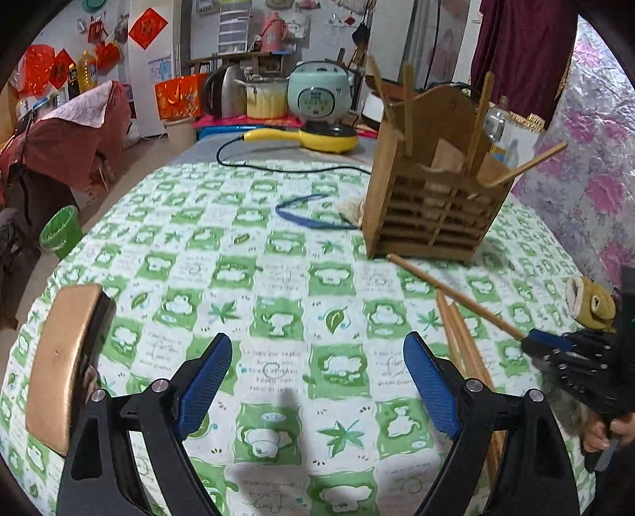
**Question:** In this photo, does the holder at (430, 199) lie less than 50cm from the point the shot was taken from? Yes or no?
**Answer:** yes

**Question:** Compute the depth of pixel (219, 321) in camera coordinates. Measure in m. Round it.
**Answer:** 0.19m

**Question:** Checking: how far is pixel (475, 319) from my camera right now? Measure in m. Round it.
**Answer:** 0.21m

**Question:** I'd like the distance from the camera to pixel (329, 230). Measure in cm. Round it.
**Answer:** 29cm

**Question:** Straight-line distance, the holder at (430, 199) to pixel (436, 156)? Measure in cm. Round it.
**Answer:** 6cm

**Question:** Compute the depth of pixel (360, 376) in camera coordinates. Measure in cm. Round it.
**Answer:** 17cm

